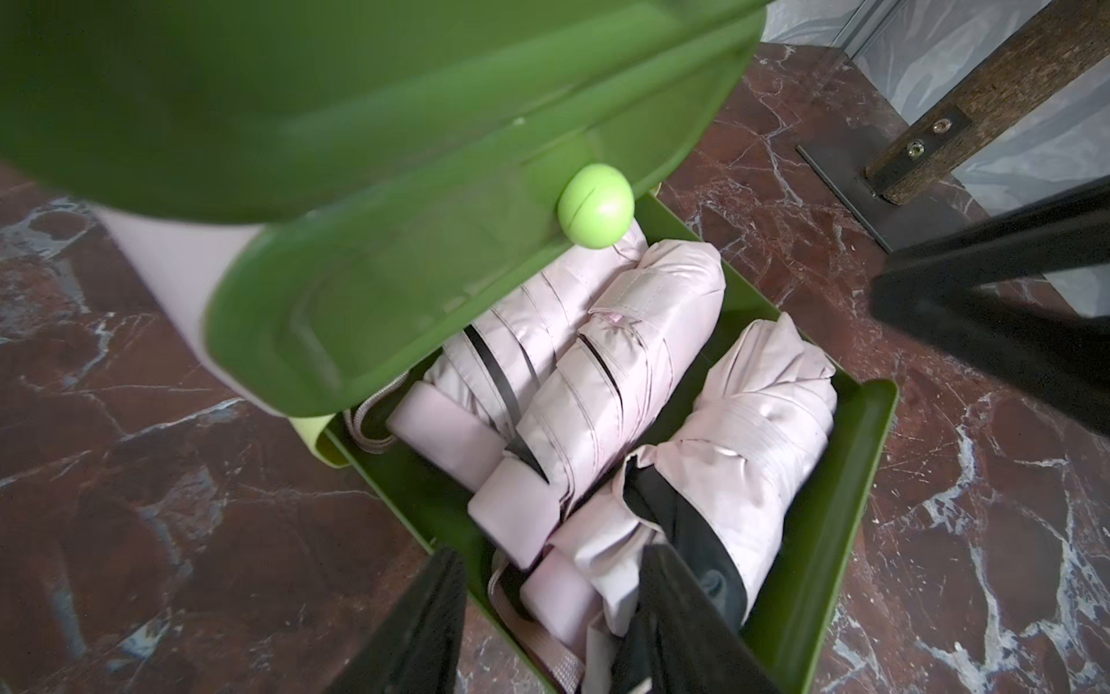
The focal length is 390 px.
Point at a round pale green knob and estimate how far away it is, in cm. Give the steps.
Location: (595, 203)
Edge pixels: (567, 236), (625, 178)
Size in the image = sqrt((625 - 567)^2 + (236 - 178)^2) = 82 px
Real size: about 2.2 cm
Depth = focal length * real size / size in the image = 390 * 2.2 / 82 = 10.5 cm
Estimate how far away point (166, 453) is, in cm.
16.2
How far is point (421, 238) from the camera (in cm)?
7.0
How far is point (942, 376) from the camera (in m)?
0.303
